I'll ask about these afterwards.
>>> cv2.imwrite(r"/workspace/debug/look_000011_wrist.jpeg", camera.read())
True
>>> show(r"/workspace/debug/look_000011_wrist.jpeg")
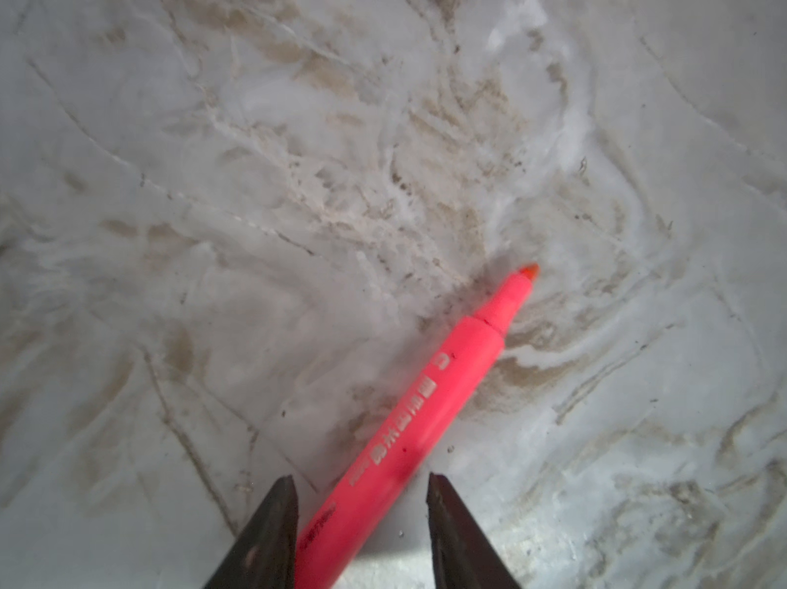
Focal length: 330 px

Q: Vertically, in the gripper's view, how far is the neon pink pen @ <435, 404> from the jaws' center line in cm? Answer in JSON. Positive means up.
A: {"up_cm": 2.2}
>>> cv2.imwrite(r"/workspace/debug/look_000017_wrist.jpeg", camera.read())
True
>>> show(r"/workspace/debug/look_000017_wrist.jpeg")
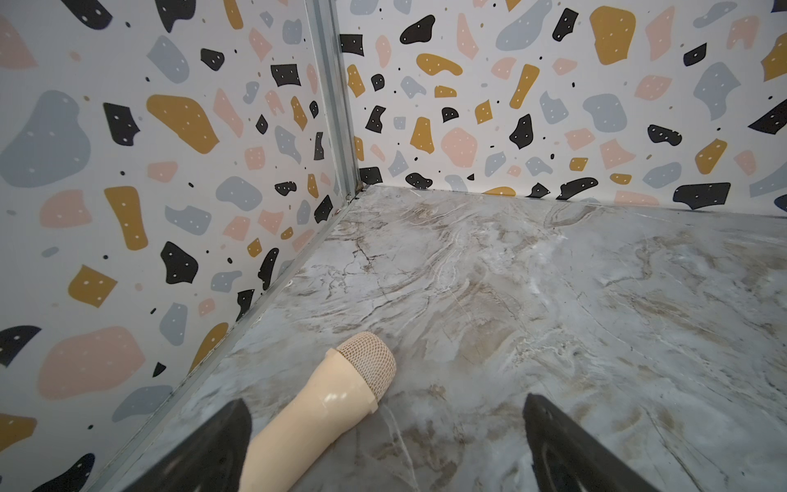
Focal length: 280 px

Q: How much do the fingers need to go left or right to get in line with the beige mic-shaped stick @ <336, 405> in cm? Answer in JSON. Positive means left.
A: {"left_cm": 3.2}
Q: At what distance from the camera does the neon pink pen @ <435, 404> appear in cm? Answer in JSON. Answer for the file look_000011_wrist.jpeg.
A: {"estimate_cm": 9.4}
